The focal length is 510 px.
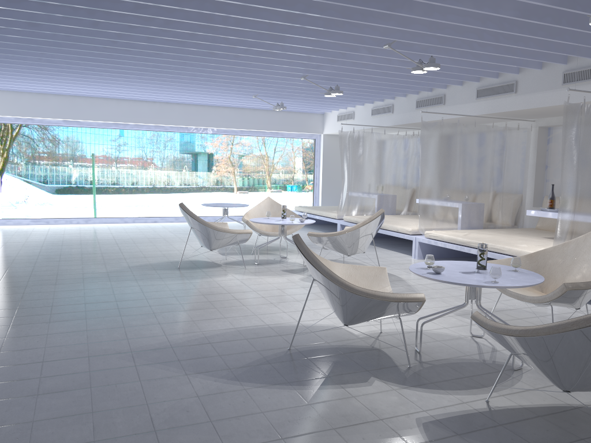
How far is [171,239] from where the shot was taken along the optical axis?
8.22 metres

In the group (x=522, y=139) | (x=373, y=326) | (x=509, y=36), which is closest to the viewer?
(x=373, y=326)

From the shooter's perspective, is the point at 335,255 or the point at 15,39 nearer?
the point at 15,39

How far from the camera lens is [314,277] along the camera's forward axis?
319 cm

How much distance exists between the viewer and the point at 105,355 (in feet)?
10.3

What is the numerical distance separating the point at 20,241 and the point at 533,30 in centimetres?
720

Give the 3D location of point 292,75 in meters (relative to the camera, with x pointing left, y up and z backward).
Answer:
(0.04, 2.05, -7.21)

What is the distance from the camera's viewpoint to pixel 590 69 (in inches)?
222

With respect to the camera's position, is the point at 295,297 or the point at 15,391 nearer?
the point at 15,391

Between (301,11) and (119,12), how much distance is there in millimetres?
1550

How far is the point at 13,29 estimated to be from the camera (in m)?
5.23

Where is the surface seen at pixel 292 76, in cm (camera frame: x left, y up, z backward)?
(4, 204, -720)

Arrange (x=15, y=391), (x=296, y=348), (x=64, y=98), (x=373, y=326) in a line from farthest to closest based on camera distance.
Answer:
(x=64, y=98), (x=373, y=326), (x=296, y=348), (x=15, y=391)

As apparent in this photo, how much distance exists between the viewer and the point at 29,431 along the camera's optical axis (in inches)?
87.8

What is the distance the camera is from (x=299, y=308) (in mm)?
4325

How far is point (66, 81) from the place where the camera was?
8283 mm

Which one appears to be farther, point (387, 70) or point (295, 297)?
point (387, 70)

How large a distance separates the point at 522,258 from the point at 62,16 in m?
4.63

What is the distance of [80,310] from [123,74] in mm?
4321

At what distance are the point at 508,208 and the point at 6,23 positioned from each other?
669 cm

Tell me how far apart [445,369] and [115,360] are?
77.9 inches

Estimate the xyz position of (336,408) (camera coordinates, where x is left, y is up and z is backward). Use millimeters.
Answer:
(-203, -920, -2513)

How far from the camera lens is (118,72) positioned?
23.9ft
